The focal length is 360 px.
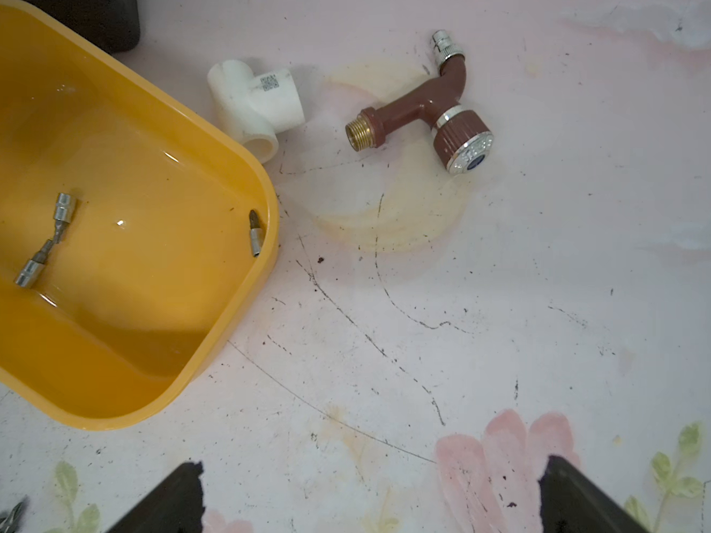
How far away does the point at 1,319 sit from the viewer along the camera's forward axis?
22.3 centimetres

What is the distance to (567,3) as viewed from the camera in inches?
12.35

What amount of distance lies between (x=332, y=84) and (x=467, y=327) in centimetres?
20.7

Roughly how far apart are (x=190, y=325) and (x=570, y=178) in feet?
1.012

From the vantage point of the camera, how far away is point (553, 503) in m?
0.087

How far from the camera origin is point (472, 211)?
0.278 metres

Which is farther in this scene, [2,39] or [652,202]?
[652,202]

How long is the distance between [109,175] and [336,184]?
0.167 m

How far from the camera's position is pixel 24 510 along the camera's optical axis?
237 mm

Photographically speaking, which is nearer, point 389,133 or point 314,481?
point 314,481

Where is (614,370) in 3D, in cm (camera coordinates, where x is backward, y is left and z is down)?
(-25.9, -19.3, 7.2)

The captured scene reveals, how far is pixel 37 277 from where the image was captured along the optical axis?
0.844ft

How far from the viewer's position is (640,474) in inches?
9.70

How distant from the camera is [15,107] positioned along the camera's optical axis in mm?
274

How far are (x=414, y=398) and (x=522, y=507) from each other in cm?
10.0

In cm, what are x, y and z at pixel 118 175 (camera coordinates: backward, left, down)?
(-27.4, 17.4, -6.2)

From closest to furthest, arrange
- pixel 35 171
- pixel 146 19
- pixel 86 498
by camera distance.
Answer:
1. pixel 86 498
2. pixel 35 171
3. pixel 146 19

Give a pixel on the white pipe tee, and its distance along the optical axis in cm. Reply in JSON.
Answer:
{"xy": [256, 104], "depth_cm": 25.1}
